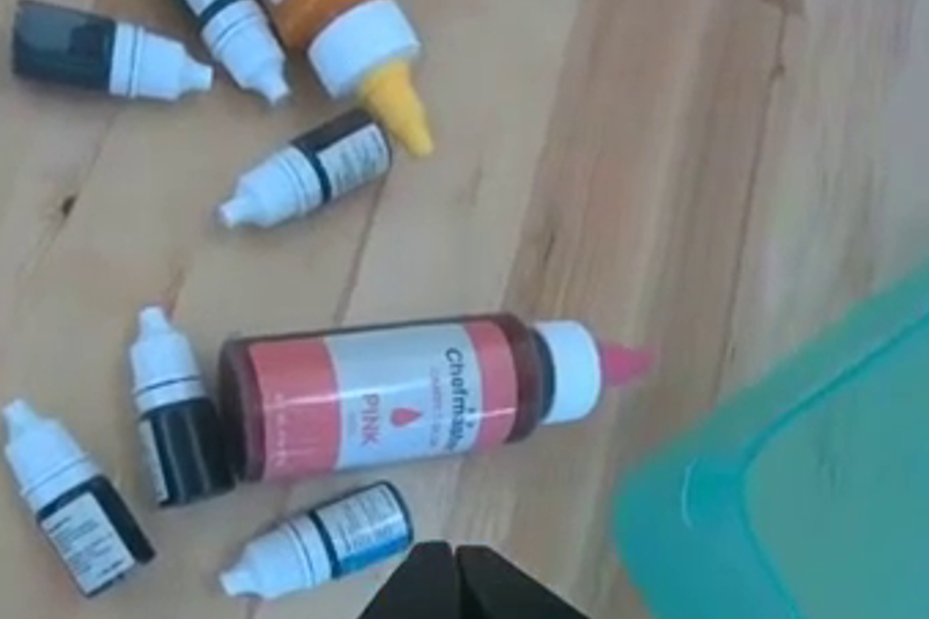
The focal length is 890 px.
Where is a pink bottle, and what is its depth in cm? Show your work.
Pixel: (393, 393)
Edges: (429, 322), (442, 456)
Size in the image = √((442 - 429)² + (456 - 322)²) = 135 px
Physical size ≈ 3.3 cm
Depth = focal length × physical size / size in the image = 890 × 3.3 / 135 = 21.8 cm
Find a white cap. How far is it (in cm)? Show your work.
Pixel: (568, 338)
Edges: (566, 322), (575, 420)
Size in the image = √((575 - 566)² + (420 - 322)²) = 98 px
Physical size ≈ 2.6 cm
Depth = focal length × physical size / size in the image = 890 × 2.6 / 98 = 23.6 cm
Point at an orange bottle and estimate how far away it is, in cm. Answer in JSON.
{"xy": [349, 20], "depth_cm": 22.9}
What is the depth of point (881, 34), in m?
0.33
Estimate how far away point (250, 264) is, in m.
0.24
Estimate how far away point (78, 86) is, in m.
0.22
